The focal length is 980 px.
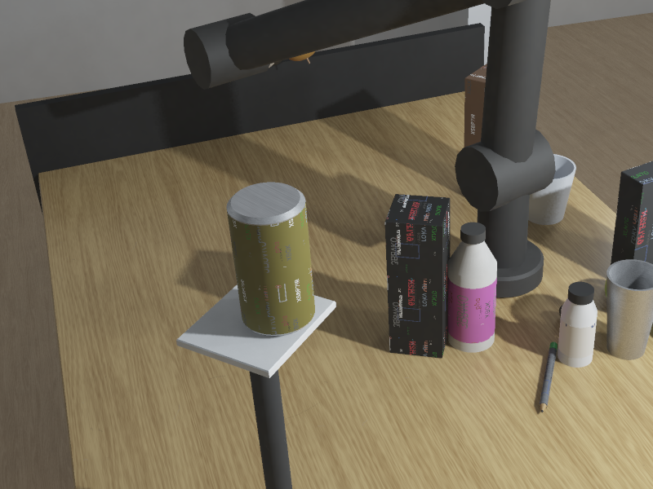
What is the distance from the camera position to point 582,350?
119.2cm

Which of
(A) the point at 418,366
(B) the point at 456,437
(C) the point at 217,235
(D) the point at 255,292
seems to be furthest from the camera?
(C) the point at 217,235

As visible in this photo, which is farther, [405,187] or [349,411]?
[405,187]

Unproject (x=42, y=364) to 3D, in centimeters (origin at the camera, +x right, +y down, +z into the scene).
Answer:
(-72.3, 30.6, 249.2)

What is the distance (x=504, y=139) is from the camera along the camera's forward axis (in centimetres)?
122.4

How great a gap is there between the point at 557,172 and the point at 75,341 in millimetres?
752

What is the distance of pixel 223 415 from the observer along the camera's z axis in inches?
46.31

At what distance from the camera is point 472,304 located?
1.202 metres

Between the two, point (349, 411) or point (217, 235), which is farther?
point (217, 235)

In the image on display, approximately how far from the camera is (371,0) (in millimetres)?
1214

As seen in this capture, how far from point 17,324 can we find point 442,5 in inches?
72.23

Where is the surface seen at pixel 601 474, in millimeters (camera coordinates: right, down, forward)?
(297, 249, 1059)

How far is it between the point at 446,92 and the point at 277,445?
1.100 m

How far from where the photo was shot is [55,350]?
2.536 m

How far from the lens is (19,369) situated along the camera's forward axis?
8.140 feet

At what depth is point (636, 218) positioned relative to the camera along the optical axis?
1272 mm

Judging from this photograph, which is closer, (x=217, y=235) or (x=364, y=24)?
(x=364, y=24)

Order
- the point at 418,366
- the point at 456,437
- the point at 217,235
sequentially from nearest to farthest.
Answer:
the point at 456,437 → the point at 418,366 → the point at 217,235

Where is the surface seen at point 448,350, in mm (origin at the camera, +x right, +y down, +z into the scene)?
(156, 135, 1251)

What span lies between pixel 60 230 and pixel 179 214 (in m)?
0.190

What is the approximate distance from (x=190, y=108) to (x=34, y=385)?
1016 millimetres

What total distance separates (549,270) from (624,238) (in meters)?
0.122

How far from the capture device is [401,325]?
122.4 cm
